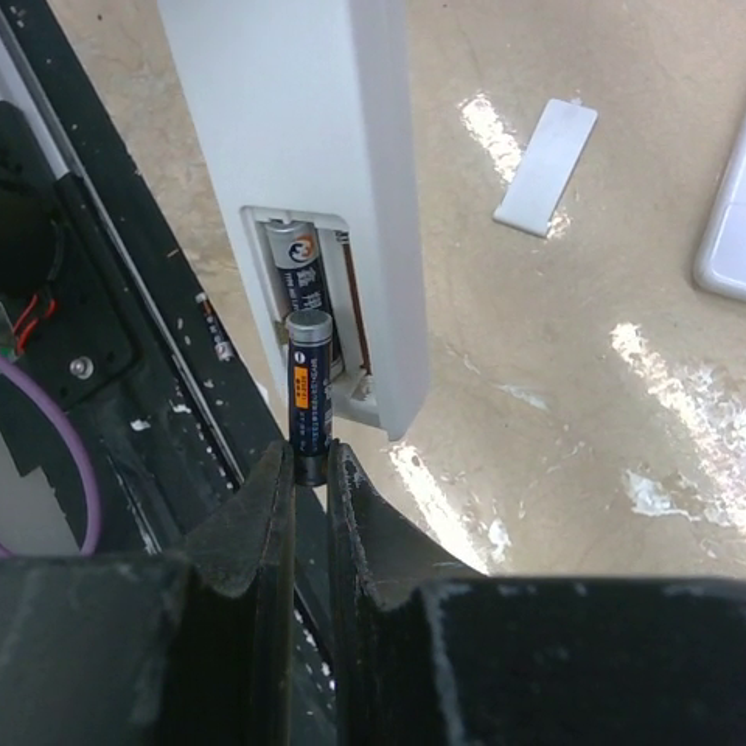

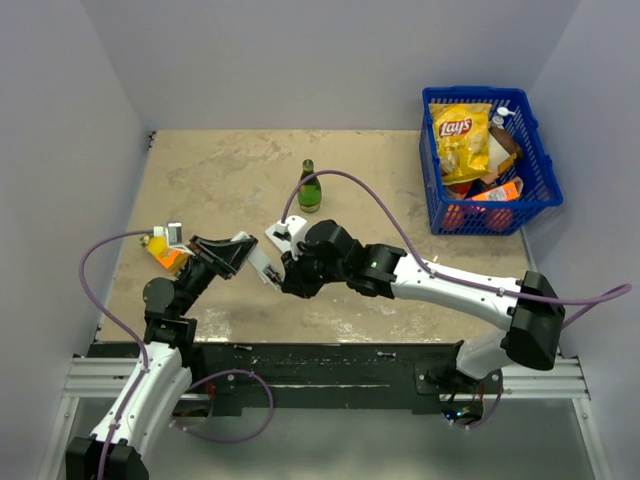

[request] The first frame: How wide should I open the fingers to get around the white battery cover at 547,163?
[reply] roughly 25 millimeters
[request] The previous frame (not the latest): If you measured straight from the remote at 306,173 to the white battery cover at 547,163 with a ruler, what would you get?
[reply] roughly 223 millimeters
